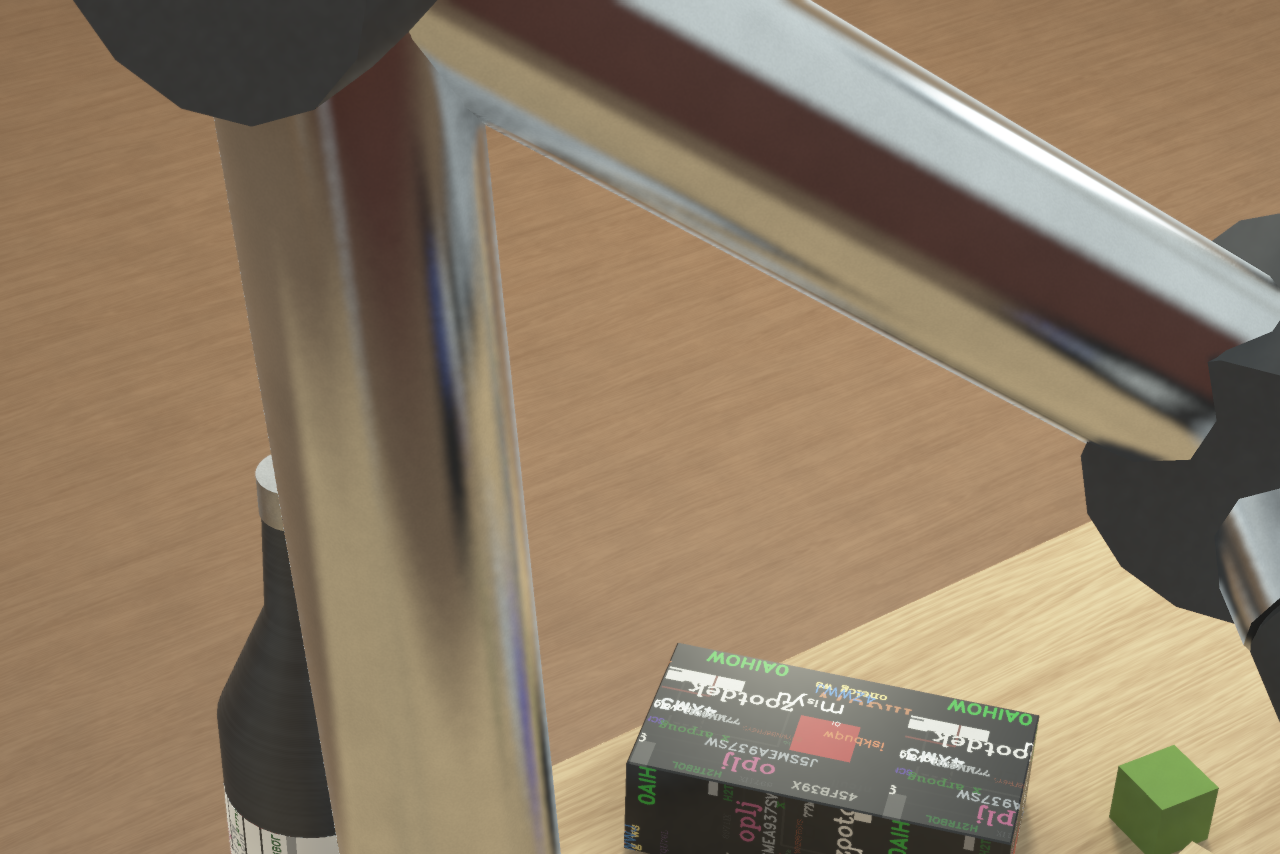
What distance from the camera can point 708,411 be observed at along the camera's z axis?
254.1 cm

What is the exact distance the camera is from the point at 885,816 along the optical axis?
108.7 cm

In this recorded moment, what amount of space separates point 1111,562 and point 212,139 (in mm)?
1918

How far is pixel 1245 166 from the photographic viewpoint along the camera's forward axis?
302.7 centimetres

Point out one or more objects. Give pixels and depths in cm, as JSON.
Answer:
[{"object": "block", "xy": [1163, 801], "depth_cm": 113.2}]

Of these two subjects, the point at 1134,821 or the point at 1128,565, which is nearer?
the point at 1128,565

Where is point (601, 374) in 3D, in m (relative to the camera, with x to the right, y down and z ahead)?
(-0.042, -0.057, 2.595)

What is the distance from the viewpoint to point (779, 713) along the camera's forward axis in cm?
114.3

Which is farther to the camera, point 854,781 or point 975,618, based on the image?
point 975,618

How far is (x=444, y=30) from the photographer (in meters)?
0.60

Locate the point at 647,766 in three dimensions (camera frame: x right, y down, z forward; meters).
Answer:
(0.004, 0.159, 1.111)

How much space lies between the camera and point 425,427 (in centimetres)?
65.8

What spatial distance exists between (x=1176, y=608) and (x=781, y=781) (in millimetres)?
314

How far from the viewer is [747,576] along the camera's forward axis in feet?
7.57

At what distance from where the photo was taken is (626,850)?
3.754 ft

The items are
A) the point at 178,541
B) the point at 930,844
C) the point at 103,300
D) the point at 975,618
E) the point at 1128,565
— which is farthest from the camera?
the point at 103,300

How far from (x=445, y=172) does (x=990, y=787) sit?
1.883ft

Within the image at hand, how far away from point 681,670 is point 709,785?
0.258 ft
